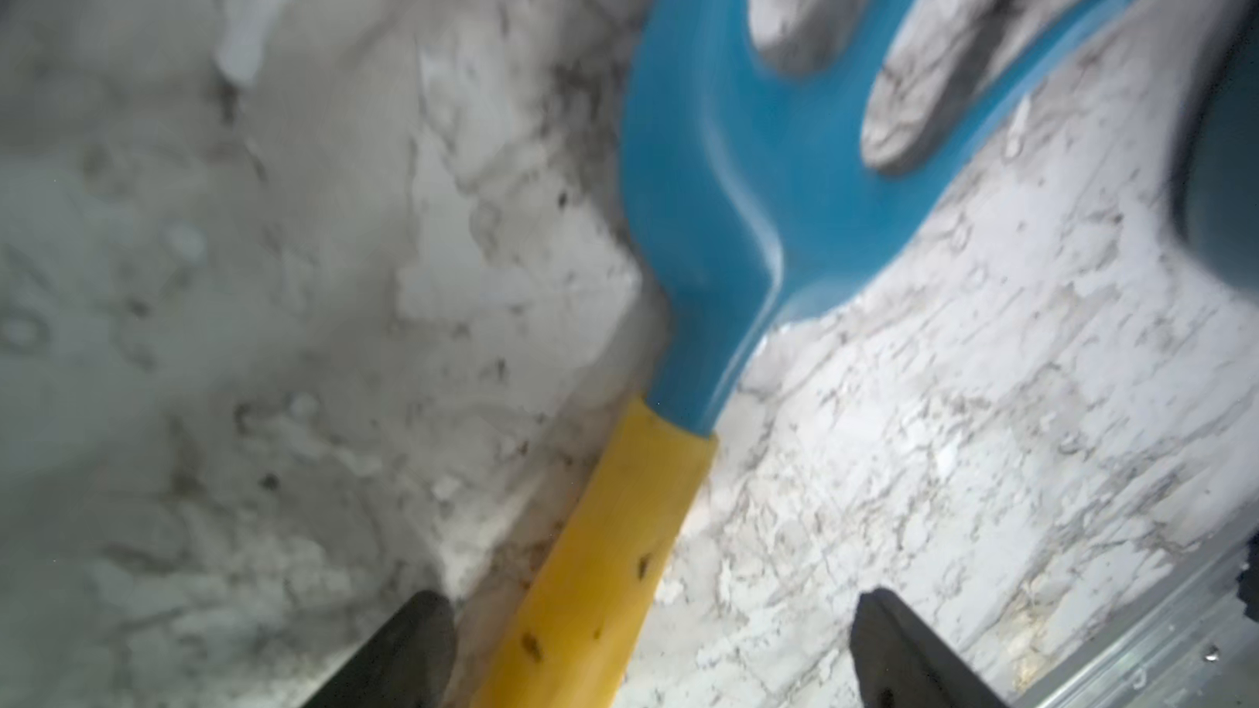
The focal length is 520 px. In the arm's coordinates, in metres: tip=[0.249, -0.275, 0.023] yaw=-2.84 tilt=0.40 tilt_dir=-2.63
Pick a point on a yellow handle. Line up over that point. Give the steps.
Yellow handle: at (543, 699)
Spot straight below the gripper: (619, 556)
Error right in the picture ≈ -0.021 m
Error up in the picture ≈ 0.000 m
Picture right, in the arm's axes = (cos(yaw), sin(yaw)) = (cos(-2.84), sin(-2.84)) = (-0.955, -0.297)
Picture up, in the arm's axes = (-sin(yaw), cos(yaw)) = (0.297, -0.955)
Move = error right × picture right + error up × picture up = -0.021 × (-0.955, -0.297) + 0.000 × (0.297, -0.955) = (0.020, 0.006) m
Goal = tip + move = (0.249, -0.275) + (0.020, 0.006) = (0.269, -0.269) m
Length of the move = √(0.020² + 0.006²) = 0.021 m
Lined up before the move (within 0.02 m)? 0.021 ≥ 0.02, so no
